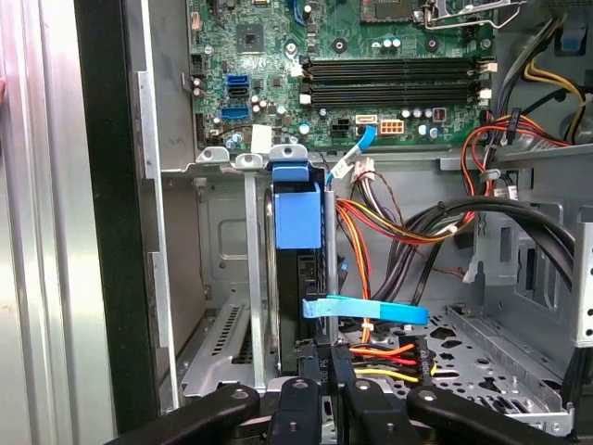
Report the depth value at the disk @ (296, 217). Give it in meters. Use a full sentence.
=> The disk @ (296, 217) lies at roughly 0.177 meters from the camera.
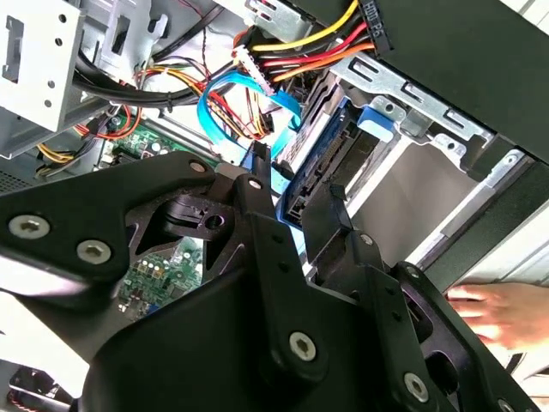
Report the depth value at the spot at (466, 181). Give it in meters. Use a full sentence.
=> The spot at (466, 181) lies at roughly 0.184 meters from the camera.
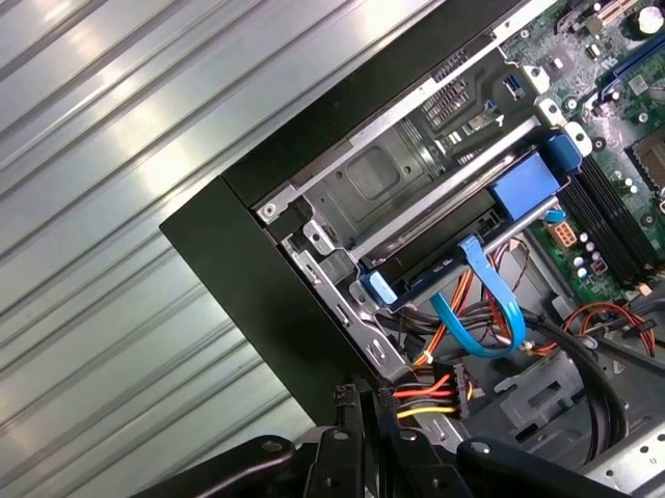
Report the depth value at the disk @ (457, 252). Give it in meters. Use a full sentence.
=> The disk @ (457, 252) lies at roughly 0.195 meters from the camera.
